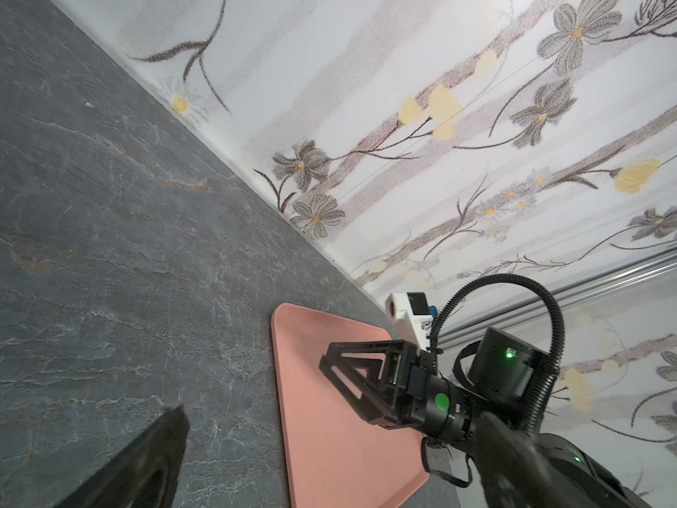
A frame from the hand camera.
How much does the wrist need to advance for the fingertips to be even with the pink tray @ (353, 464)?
17.8 cm in the pointing direction.

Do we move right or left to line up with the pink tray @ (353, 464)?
That's right.

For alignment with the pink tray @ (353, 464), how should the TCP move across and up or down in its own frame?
Move 3.5 cm right and 33.1 cm down.

